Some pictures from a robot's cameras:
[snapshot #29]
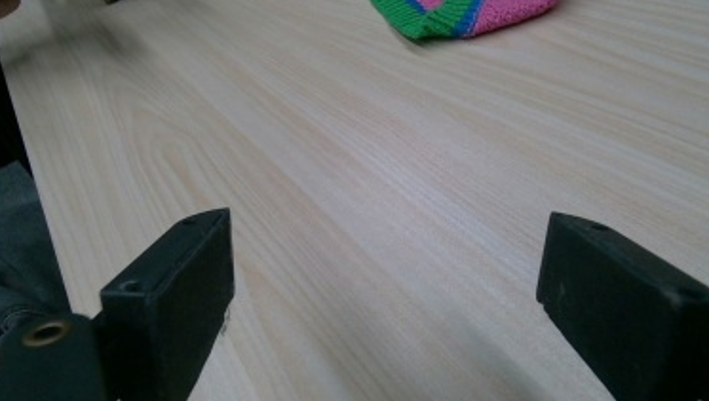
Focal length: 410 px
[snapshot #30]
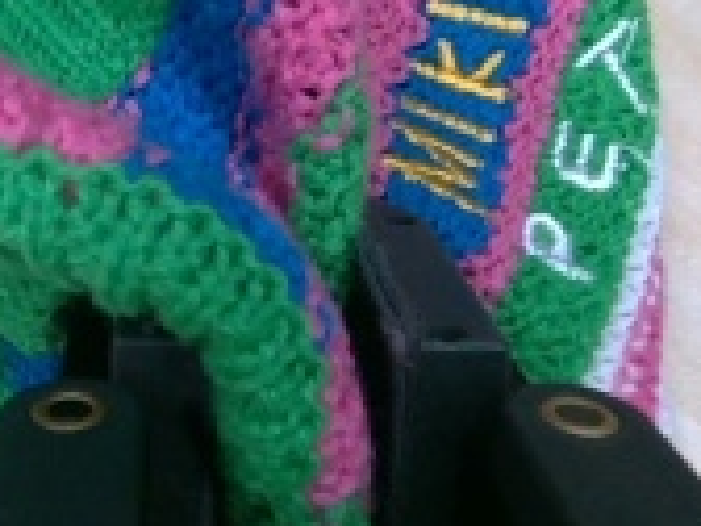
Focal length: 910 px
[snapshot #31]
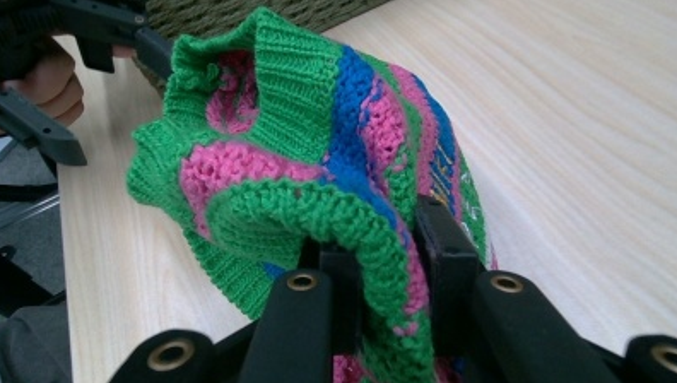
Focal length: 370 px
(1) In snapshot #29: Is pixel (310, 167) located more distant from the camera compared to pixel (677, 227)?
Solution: yes
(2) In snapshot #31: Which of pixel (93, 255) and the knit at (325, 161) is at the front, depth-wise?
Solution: knit at (325, 161)
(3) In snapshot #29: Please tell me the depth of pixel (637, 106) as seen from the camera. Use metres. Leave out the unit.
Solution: 0.170
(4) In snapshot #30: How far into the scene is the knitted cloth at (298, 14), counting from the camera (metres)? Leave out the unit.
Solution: 0.083
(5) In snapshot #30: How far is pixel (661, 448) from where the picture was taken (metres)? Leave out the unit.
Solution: 0.072
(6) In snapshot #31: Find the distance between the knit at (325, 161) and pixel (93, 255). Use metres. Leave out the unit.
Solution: 0.254
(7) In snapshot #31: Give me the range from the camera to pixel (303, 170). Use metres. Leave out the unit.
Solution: 0.078
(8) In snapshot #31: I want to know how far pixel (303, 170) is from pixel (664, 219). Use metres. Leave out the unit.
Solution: 0.227
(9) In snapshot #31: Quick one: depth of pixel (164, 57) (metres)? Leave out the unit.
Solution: 0.223
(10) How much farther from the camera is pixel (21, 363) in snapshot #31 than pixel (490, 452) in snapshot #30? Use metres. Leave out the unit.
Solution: 0.248
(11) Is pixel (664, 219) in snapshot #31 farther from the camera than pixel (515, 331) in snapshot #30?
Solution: yes
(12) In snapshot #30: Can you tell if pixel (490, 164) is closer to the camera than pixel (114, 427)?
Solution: no
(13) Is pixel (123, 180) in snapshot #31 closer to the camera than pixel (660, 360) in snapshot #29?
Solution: no
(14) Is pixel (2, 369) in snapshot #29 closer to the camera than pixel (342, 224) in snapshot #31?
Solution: yes
